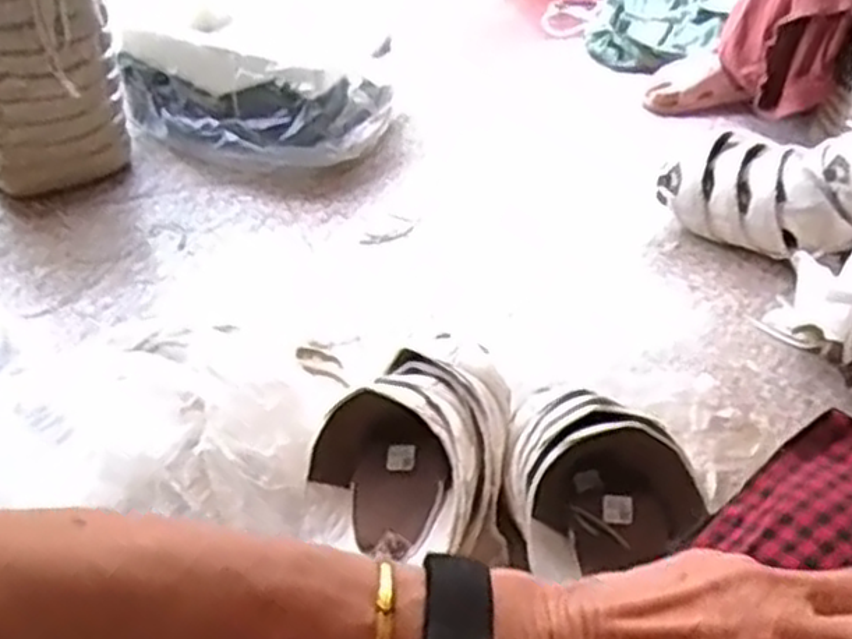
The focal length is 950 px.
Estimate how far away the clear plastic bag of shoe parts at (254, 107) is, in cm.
140.1
